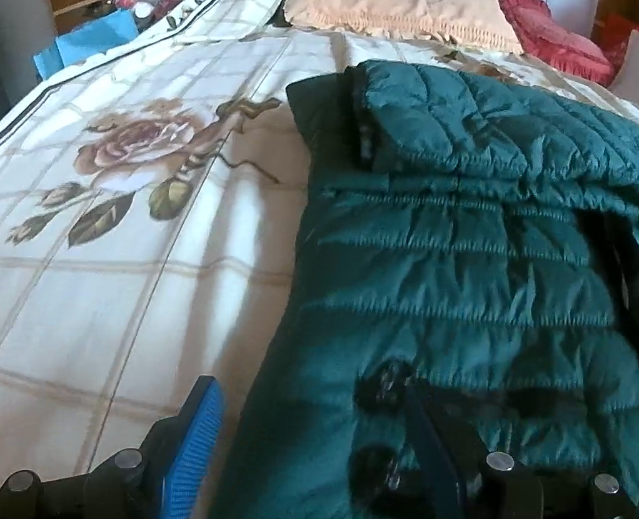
Operator: Judging by depth only, is the point at column 546, row 85 nearer to the viewer than the point at column 275, row 170? Yes or no?
Robot: no
Operator: Say whether the point at column 234, row 169 sits closer to the lens than the point at column 59, row 405 does. Yes or no?
Robot: no
Operator: What depth would a depth sensor at the camera report for the point at column 229, row 197? Tell me briefly.
Robot: Roughly 28.2 cm from the viewpoint.
